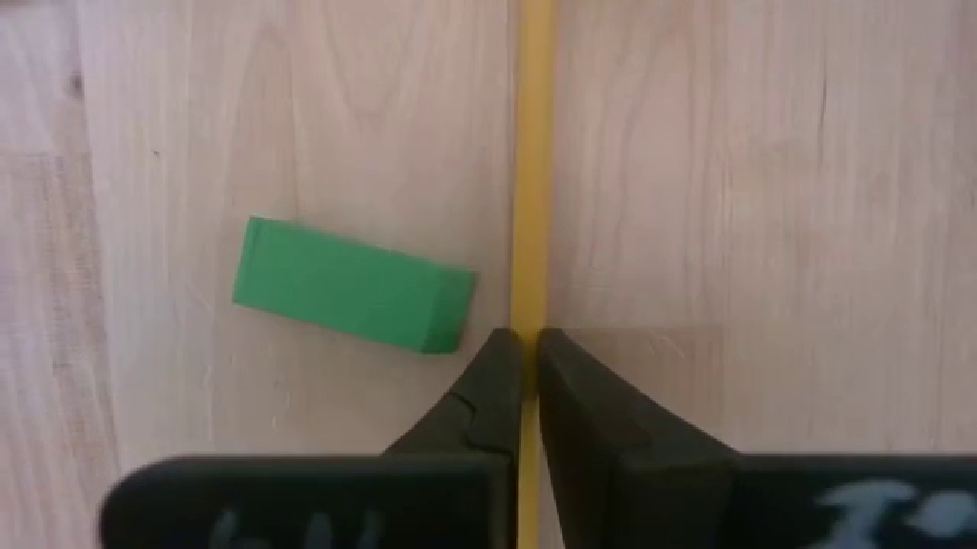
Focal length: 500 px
- is the gripper right of the green block at (x=321, y=279)
Answer yes or no.
- yes
- Up or down, in the image from the gripper's camera, to point the fingers at the green block at (x=321, y=279)? Answer in a sentence.
- In my own camera frame, to point at the green block at (x=321, y=279) I have to go up.
